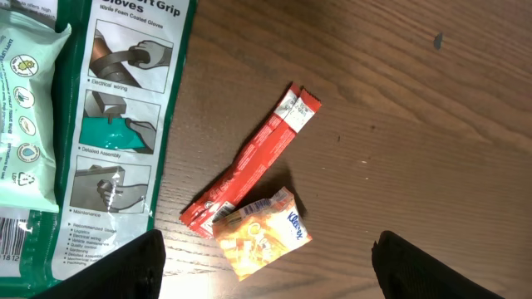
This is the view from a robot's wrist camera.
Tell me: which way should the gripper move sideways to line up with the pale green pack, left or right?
Left.

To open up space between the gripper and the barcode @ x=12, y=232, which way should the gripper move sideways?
Right.

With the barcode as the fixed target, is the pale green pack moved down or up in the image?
Down.

